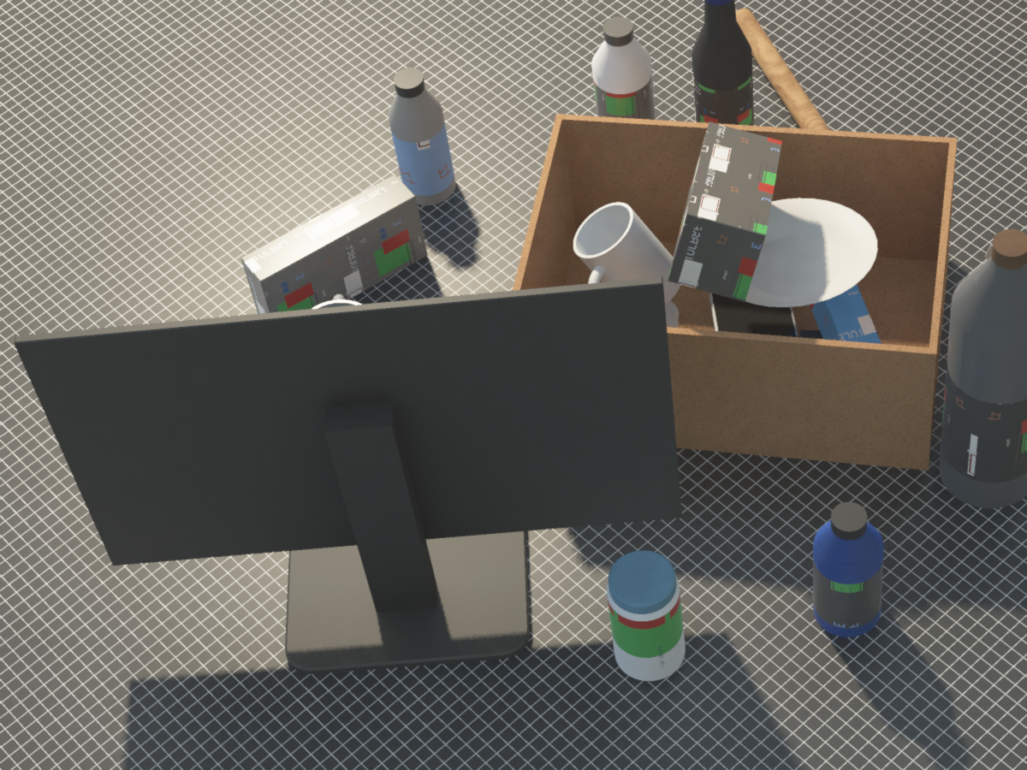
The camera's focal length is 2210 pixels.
**Which is at a greater distance from the camera, the box located at (x=727, y=212) or the bottle located at (x=420, y=139)? Format: JSON**
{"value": "bottle"}

**If I'm looking through this camera, how far away is the plate located at (x=810, y=253)? (in feet) A rough figure will do. Format: JSON**
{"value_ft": 7}

**please estimate depth for point (x=346, y=294)
(in feet) A rough figure will do. Format: JSON**
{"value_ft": 7}

**How far is point (x=648, y=378) from me, looking through this camera? (in feet) A rough figure will do. Format: JSON**
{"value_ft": 6}

**distance from camera to point (x=368, y=371)? (in feet) A rough figure will do. Format: JSON**
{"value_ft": 6}

